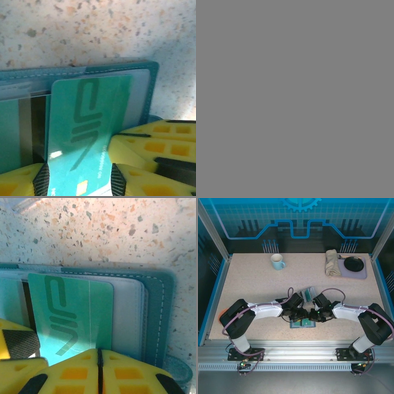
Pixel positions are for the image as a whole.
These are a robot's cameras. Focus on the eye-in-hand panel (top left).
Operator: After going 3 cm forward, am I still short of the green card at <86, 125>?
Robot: nope
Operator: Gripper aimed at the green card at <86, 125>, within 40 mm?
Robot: yep
